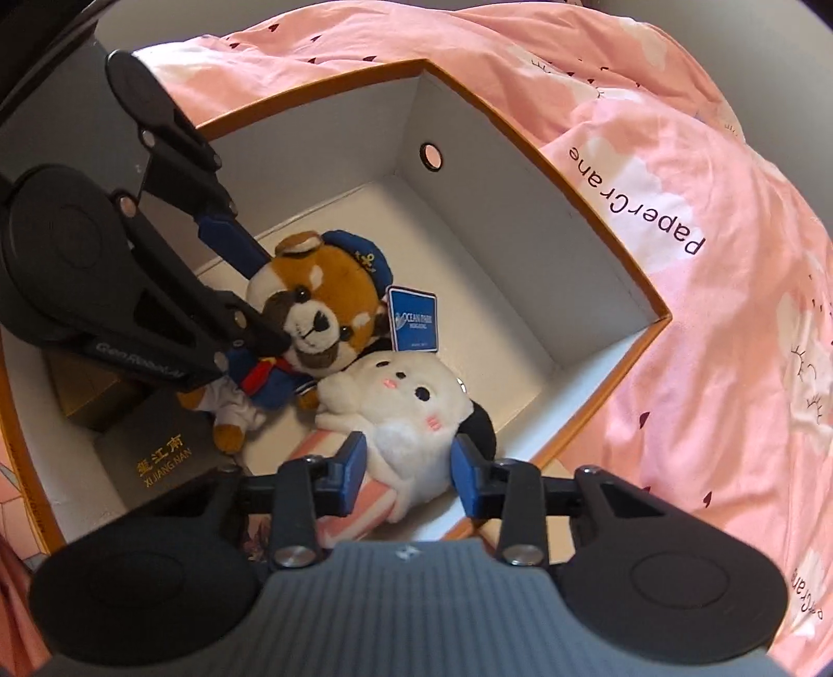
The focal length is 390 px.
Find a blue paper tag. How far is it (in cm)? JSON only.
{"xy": [412, 309], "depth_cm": 21.6}
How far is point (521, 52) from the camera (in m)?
0.423
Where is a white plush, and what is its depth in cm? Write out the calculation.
Pixel: (409, 405)
Endpoints: (356, 361), (449, 485)
Size in pixels = sqrt((449 - 356)**2 + (485 - 361)**2) = 155 px
Actual size ~ 7.6 cm
Distance from the camera = focal length * actual size / size in pixels = 390 * 7.6 / 155 = 19.1 cm
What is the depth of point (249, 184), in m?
0.214
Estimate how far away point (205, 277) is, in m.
0.247
